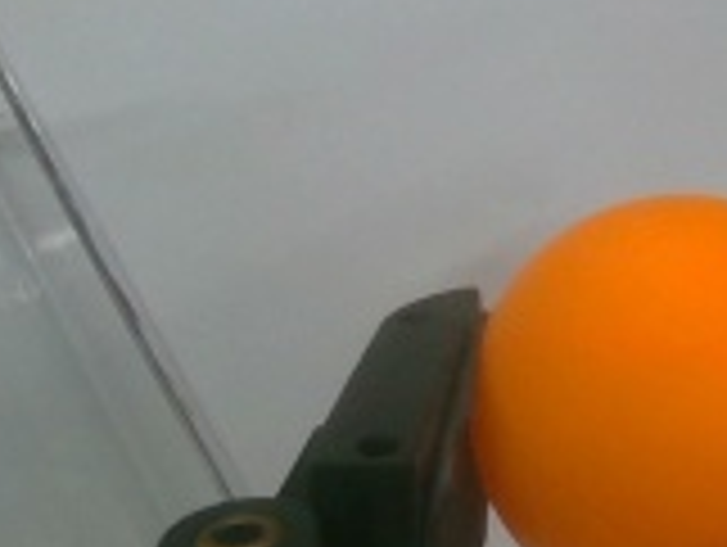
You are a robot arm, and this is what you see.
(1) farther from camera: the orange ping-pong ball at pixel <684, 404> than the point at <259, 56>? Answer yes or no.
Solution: no
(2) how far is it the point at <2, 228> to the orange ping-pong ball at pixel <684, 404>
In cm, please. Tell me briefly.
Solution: Between the point at <2, 228> and the orange ping-pong ball at pixel <684, 404>, the distance is 20.6cm.
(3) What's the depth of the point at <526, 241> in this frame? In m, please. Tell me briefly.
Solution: The point at <526, 241> lies at roughly 0.249m from the camera.
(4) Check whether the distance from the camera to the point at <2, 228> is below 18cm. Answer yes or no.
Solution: no
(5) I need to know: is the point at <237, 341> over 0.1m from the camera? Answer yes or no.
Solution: yes
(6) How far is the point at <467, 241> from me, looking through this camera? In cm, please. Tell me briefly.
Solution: The z-distance from the camera to the point at <467, 241> is 24.8cm.
